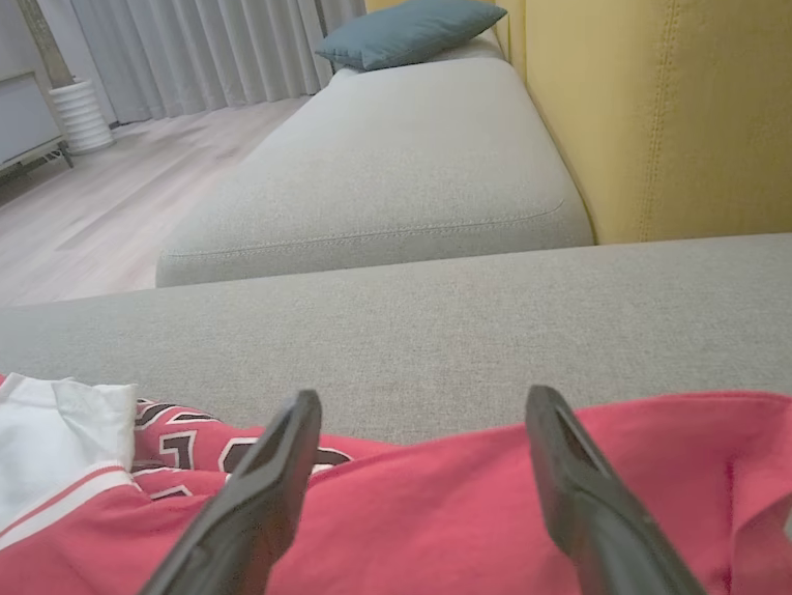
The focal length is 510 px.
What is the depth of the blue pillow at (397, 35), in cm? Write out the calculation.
True size: about 53.7 cm
Endpoints: (328, 59), (493, 4)
Size in pixels = sqrt((493 - 328)^2 + (59 - 4)^2) = 174 px
Depth = focal length * true size / size in pixels = 510 * 53.7 / 174 = 157.4 cm
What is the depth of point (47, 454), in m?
0.242
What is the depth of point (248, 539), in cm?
7.5
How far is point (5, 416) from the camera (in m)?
0.272
